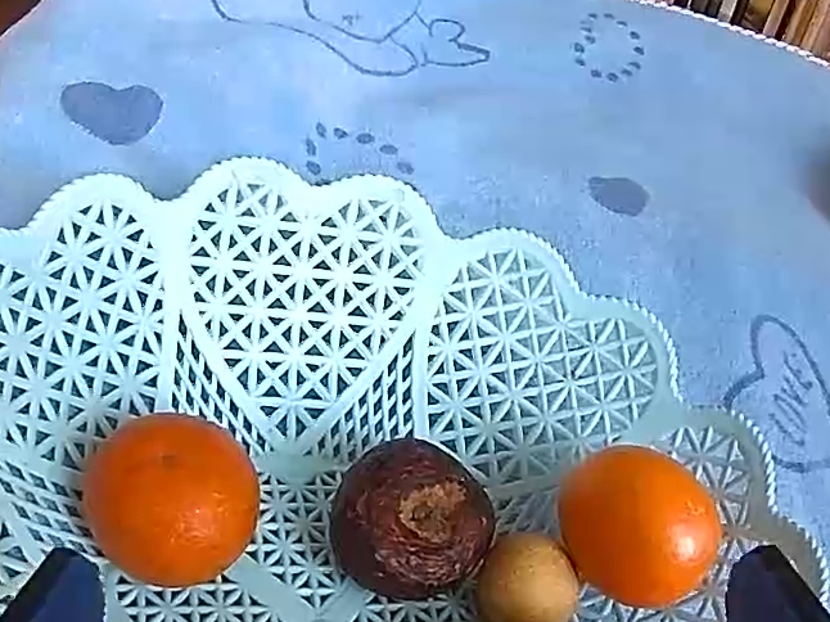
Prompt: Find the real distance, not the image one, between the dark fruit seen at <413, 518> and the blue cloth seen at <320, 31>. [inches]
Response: 10

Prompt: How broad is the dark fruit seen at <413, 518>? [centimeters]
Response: 4

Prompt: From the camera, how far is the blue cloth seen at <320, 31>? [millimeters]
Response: 344

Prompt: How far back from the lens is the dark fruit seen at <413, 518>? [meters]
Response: 0.18

